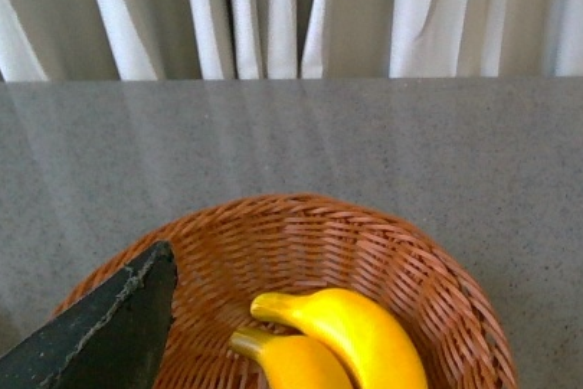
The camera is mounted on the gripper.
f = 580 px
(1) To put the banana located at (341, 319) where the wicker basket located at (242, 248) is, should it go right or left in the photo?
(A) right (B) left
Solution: B
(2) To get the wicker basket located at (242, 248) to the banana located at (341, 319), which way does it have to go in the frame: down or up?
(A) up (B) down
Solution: B
